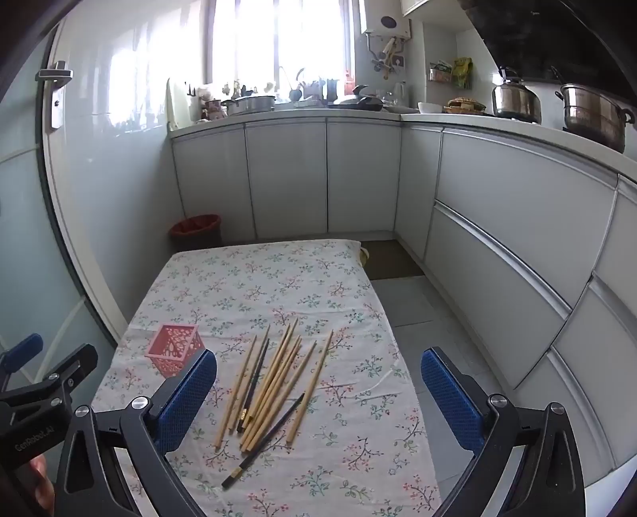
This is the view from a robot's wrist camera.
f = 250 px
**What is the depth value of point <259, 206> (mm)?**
1222

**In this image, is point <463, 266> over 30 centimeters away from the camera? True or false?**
true

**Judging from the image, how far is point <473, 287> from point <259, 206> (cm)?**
106.3

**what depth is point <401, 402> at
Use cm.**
33.2

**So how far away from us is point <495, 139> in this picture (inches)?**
19.4

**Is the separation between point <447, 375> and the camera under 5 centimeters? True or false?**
false

